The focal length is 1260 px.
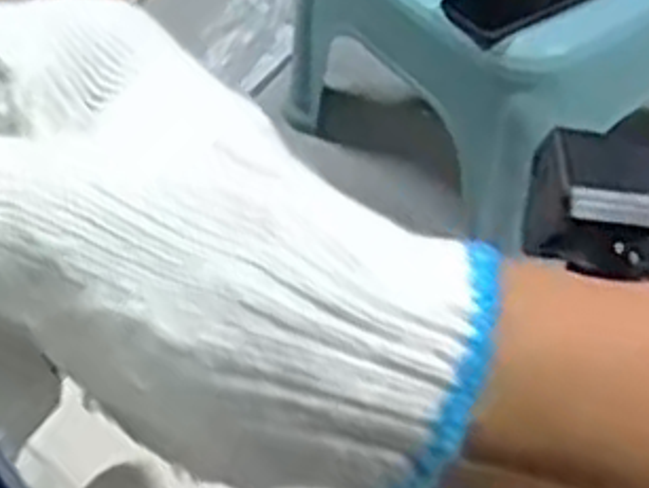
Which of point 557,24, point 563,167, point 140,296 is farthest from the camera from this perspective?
point 557,24

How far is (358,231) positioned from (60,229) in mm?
61

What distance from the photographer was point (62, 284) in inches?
8.49

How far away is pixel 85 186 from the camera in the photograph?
220mm

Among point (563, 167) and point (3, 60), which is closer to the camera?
point (3, 60)

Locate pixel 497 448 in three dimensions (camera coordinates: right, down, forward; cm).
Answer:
(3.5, 4.2, 25.7)

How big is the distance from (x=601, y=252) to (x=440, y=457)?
0.317ft

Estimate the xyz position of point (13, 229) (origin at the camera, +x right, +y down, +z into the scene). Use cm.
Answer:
(-5.2, -0.3, 21.6)

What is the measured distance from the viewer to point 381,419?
0.782ft

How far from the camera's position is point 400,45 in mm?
1267

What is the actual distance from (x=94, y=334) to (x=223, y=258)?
0.025 metres

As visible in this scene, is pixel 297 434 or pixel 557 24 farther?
pixel 557 24

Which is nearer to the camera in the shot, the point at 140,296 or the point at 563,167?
the point at 140,296

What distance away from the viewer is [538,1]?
131.8 centimetres

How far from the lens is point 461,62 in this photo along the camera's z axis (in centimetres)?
119.9

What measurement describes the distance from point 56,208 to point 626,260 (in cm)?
15.6

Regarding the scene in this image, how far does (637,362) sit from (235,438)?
0.089m

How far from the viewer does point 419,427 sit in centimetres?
24.1

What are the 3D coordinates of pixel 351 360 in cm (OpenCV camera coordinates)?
(0.5, 2.1, 23.1)

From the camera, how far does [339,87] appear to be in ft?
5.050

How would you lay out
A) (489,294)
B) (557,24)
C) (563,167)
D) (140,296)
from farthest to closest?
1. (557,24)
2. (563,167)
3. (489,294)
4. (140,296)

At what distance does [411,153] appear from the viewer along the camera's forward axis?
149.3 cm

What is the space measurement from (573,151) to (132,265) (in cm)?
14.0
